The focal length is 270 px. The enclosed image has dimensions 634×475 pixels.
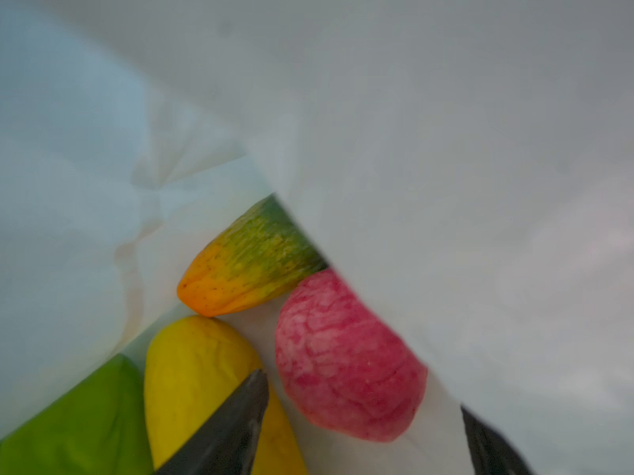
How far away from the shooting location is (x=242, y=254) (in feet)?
0.48

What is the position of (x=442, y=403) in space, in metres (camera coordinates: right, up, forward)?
(0.067, -0.083, 0.132)

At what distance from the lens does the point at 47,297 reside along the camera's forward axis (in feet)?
0.66

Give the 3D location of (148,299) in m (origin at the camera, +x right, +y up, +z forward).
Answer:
(-0.102, -0.036, 0.187)

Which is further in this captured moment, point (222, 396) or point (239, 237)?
point (239, 237)

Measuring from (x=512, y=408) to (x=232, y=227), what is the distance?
16.8 centimetres

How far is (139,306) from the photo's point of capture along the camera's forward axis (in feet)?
0.61

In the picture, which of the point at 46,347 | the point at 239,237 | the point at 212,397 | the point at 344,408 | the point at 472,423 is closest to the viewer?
the point at 472,423

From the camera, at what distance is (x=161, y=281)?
189 mm

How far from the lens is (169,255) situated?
0.635 feet

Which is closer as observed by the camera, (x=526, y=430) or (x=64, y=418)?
(x=526, y=430)

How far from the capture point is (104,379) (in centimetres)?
15.3

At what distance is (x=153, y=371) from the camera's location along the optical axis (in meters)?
0.14

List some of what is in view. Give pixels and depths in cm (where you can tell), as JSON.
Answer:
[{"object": "green fruit", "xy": [77, 419], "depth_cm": 13.7}, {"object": "pink-red fruit", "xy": [348, 361]}, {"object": "orange-and-green fruit", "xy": [249, 264], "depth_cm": 14.4}, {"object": "yellow fruit", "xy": [192, 370], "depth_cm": 13.6}]

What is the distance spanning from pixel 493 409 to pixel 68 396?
18.1 cm

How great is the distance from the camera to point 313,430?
0.470ft

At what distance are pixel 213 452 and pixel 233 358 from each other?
78mm

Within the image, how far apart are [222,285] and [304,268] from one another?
0.04 m
